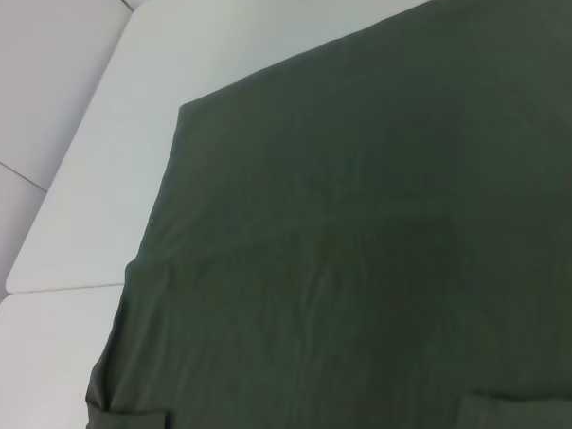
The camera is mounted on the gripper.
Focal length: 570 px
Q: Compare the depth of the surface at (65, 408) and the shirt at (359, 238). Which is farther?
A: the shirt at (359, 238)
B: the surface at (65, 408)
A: B
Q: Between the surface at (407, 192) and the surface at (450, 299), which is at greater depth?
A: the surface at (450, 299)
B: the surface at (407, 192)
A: B
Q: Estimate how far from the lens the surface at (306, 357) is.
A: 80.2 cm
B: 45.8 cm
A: B
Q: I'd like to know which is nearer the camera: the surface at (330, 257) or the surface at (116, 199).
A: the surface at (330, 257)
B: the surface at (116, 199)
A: A
